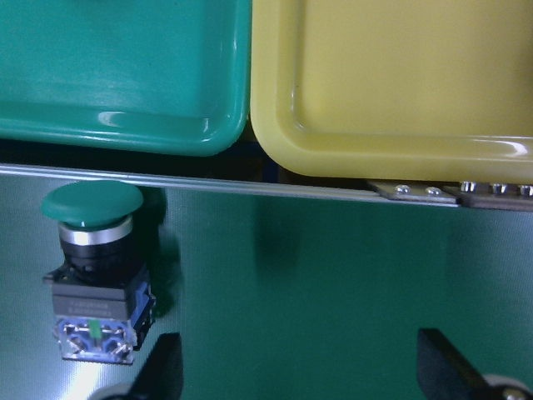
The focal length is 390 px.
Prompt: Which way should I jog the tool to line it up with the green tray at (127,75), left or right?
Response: Left.

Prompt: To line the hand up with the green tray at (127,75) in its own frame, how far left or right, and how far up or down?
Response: Left 9.7 cm; up 12.4 cm.

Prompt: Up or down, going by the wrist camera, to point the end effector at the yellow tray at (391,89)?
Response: Up.

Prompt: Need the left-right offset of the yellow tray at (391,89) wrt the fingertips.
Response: Right 6.2 cm.

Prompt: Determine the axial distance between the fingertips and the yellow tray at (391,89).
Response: 8.6 cm.

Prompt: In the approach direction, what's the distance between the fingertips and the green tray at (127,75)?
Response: 8.8 cm.

